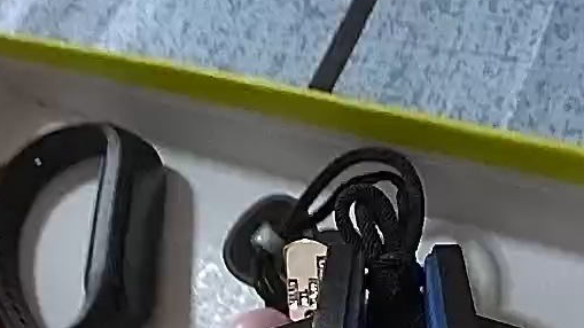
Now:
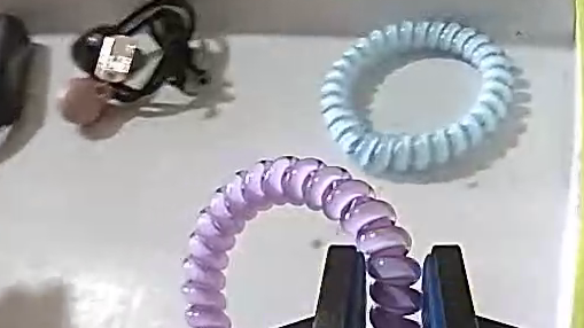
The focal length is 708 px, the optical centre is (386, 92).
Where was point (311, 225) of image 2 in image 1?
out of view
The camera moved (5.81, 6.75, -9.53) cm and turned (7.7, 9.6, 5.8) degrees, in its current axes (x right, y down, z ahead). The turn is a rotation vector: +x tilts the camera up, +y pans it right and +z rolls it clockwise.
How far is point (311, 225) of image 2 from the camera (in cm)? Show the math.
Same point in image 1: out of view, so can't triangulate
Depth by eye ≈ 18.0 cm
